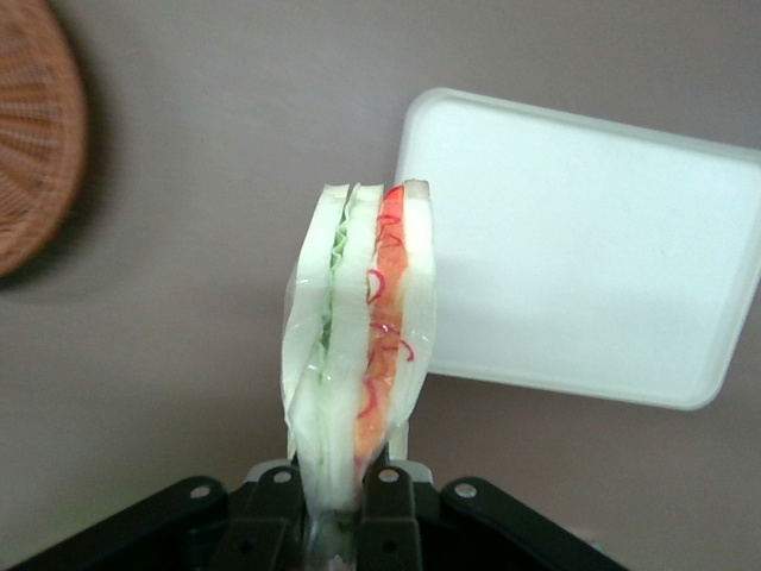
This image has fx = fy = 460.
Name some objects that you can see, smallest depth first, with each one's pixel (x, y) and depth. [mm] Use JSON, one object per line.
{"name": "brown wicker basket", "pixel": [43, 112], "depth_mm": 390}
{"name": "white plastic tray", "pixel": [577, 255], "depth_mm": 455}

